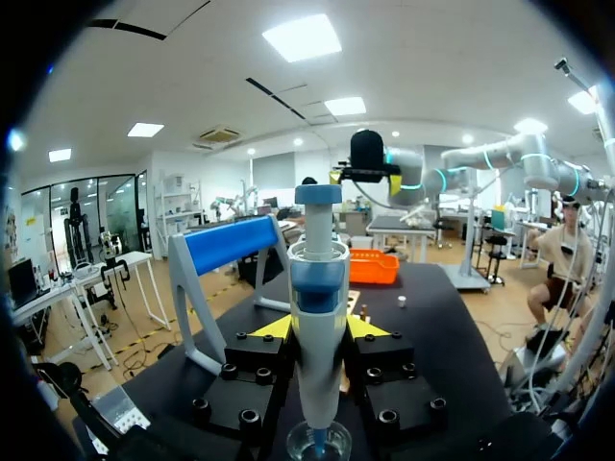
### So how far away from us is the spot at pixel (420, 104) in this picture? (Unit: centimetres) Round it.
Around 250 centimetres.

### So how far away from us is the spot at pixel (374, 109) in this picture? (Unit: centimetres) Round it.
Around 300 centimetres.

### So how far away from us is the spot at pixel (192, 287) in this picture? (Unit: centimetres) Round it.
Around 25 centimetres.

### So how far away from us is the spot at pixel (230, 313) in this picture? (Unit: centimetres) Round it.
Around 53 centimetres.

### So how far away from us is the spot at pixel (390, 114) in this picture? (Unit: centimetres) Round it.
Around 315 centimetres.

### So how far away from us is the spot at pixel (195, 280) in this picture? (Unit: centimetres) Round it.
Around 26 centimetres.

